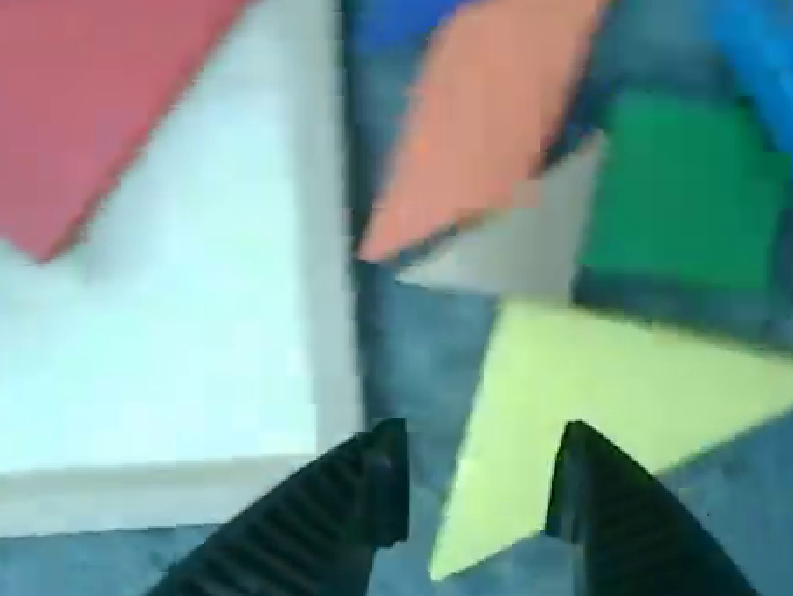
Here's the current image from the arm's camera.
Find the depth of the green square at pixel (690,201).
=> From where the picture was taken, the green square at pixel (690,201) is about 5.9in away.
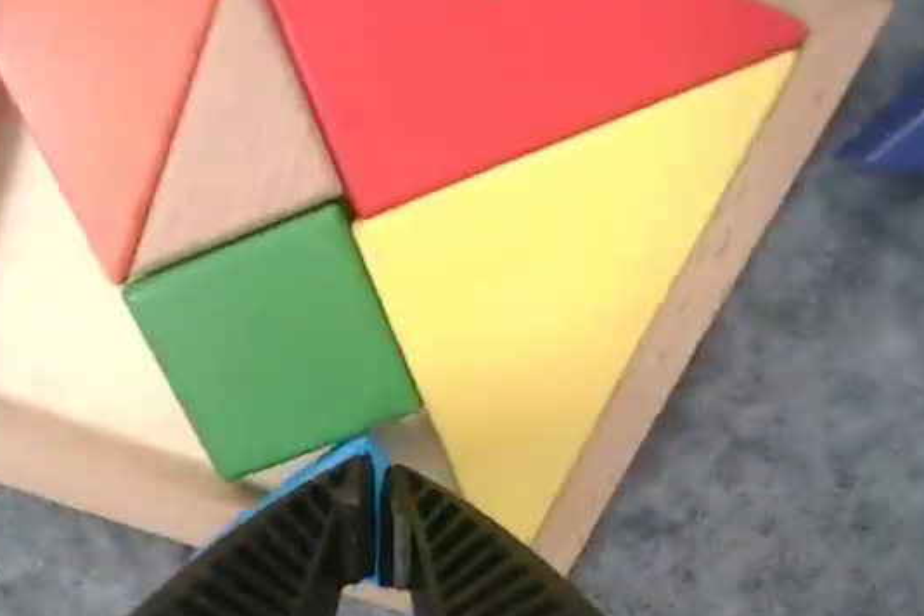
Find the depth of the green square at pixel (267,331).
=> From where the picture was taken, the green square at pixel (267,331) is about 4.6in away.
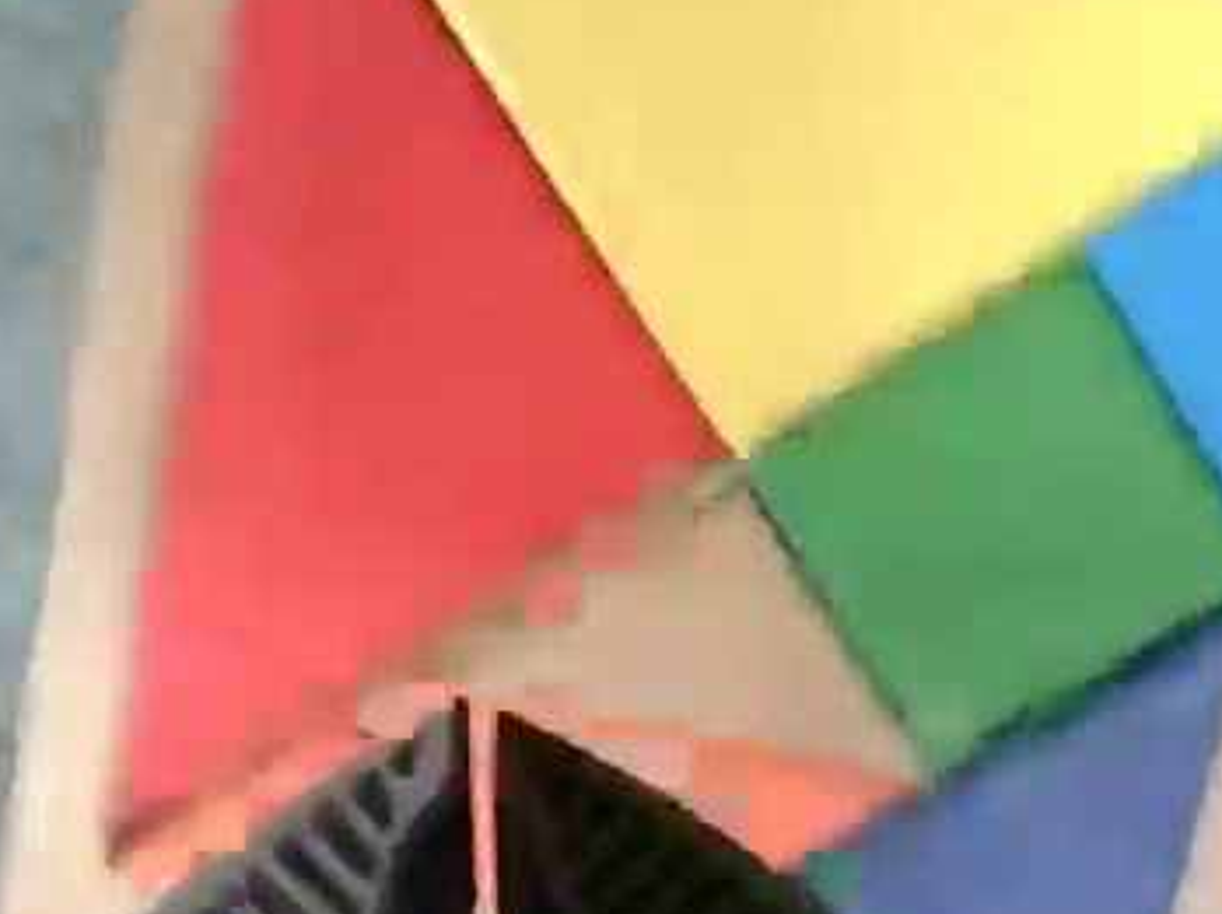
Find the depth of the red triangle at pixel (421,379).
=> From where the picture was taken, the red triangle at pixel (421,379) is about 5.8in away.
